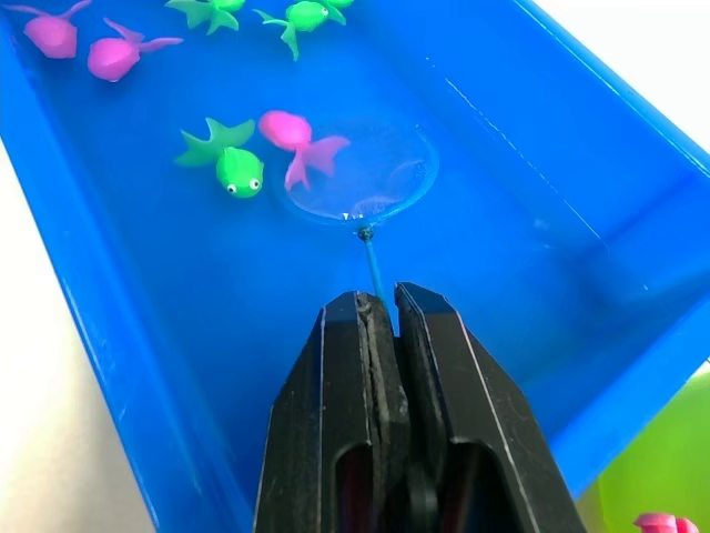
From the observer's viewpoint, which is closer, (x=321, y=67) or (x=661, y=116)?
(x=661, y=116)

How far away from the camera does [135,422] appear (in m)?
0.080

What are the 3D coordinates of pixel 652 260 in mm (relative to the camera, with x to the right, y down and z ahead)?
(107, -1, 154)

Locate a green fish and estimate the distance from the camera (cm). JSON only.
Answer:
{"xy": [231, 166], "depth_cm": 15.7}

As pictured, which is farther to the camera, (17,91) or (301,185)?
(301,185)

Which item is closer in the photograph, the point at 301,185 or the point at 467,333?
the point at 467,333

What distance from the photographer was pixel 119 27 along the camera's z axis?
0.191 meters

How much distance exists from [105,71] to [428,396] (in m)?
0.187

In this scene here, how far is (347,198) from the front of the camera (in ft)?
0.547

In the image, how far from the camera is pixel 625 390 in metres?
0.102

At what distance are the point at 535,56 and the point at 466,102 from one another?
35 millimetres

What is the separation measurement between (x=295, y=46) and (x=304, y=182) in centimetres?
8.7

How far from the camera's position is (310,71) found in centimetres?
20.5

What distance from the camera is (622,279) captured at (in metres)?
0.164

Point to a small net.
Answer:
[366, 179]

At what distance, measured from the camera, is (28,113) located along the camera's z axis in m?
0.110

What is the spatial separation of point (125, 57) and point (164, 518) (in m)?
0.176

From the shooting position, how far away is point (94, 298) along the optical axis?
0.090 m

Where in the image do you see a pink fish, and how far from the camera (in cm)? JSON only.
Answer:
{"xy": [291, 136], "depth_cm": 17.0}

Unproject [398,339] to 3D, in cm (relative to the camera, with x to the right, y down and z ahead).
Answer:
(0.8, 1.4, 7.9)
